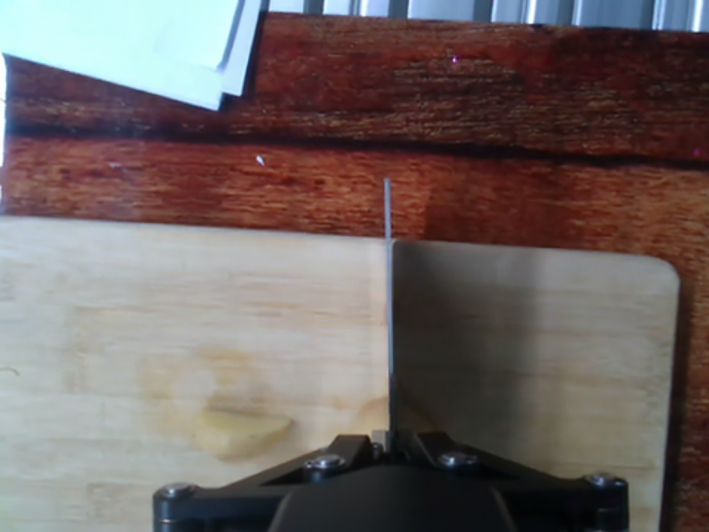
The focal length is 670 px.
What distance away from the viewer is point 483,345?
0.301 meters

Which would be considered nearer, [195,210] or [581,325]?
[581,325]

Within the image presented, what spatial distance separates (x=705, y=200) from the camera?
309mm

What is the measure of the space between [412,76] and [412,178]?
0.048m

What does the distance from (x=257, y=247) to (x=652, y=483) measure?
0.691ft

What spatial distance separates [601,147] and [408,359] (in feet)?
0.449

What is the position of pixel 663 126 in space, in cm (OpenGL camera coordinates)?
(14.7, 6.7, -30.9)

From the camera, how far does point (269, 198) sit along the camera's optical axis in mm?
321

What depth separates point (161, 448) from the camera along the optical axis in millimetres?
311

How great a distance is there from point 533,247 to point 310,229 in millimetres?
107

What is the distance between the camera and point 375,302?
302 mm

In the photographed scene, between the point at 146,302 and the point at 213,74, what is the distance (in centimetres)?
10.9

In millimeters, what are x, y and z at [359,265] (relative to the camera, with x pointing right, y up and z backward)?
(2, 0, -302)

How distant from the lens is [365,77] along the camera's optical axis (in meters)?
0.315

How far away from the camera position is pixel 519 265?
29.9 cm

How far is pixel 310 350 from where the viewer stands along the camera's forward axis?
305 millimetres

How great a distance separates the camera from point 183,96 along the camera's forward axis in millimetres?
317

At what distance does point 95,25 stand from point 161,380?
0.544 ft

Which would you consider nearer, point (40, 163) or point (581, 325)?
point (581, 325)

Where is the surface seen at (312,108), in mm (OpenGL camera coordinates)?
(-20, 74, -317)
